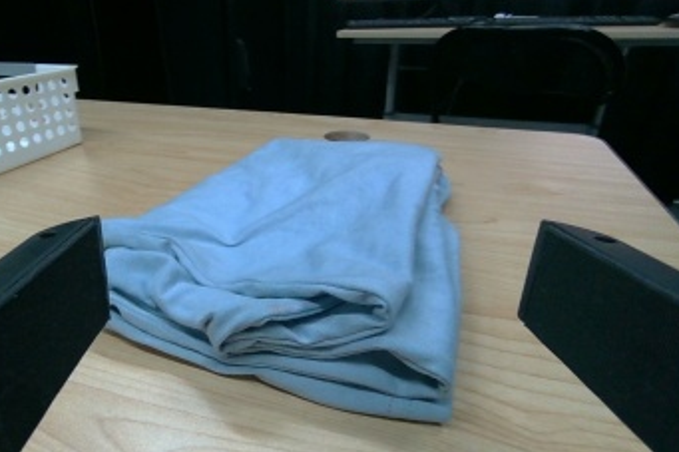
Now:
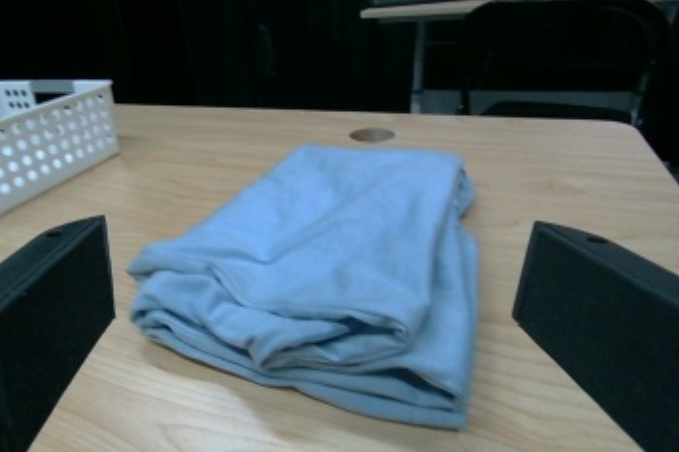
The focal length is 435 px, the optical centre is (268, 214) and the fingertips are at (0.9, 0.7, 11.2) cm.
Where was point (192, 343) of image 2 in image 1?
[142, 326]
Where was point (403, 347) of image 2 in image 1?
[382, 326]
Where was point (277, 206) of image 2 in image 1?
[246, 190]
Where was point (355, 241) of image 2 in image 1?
[329, 222]
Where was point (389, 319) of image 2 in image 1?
[367, 293]
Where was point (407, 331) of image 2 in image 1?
[388, 307]
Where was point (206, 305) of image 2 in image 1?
[160, 284]
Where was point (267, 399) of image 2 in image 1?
[225, 390]
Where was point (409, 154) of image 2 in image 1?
[386, 144]
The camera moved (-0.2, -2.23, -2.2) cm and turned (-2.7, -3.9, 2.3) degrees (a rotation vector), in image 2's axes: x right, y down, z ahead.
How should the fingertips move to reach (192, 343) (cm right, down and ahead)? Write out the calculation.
Match in image 1: (142, 326)
Lens distortion: small
With the camera's turn undone = (142, 326) rotated by (2.7, 3.9, -2.3) degrees = (179, 307)
Shift in y = 307 - 343 = -36 px
Pixels from centre = 307 - 214 = 93 px
Depth = (focal length * move down - pixels from centre * move ahead) / shift = (435 * (-2.23) - 93 * (-2.2)) / (-36) = (-970.05 - (-204.6)) / (-36) = -765.45 / (-36) = 21.3 cm
Right of the camera = (x - centre x) * depth / focal length = (192 - 268) * 21.3 / 435 = -3.7 cm
Down from the camera = (y - centre y) * depth / focal length = (343 - 214) * 21.3 / 435 = 6.3 cm
From the fingertips = (right, down, depth) - fingertips = (-3.7, 6.3, 21.3) - (0.9, 0.7, 11.2) = (-4.6, 5.6, 10.1) cm
Would closing now pinch that exact spot? no
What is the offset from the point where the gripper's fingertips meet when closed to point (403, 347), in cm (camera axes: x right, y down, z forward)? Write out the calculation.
Match in image 1: (382, 326)
Lens distortion: small
With the camera's turn undone = (382, 326) rotated by (2.7, 3.9, -2.3) degrees = (417, 301)
Shift in y = 301 - 347 = -46 px
Pixels from centre = 301 - 214 = 87 px
Depth = (focal length * move down - pixels from centre * move ahead) / shift = (435 * (-2.23) - 87 * (-2.2)) / (-46) = (-970.05 - (-191.4)) / (-46) = -778.65 / (-46) = 16.9 cm
Right of the camera = (x - centre x) * depth / focal length = (403 - 268) * 16.9 / 435 = 5.2 cm
Down from the camera = (y - centre y) * depth / focal length = (347 - 214) * 16.9 / 435 = 5.2 cm
From the fingertips = (right, down, depth) - fingertips = (5.2, 5.2, 16.9) - (0.9, 0.7, 11.2) = (4.3, 4.5, 5.7) cm
Would closing now pinch that exact spot? no
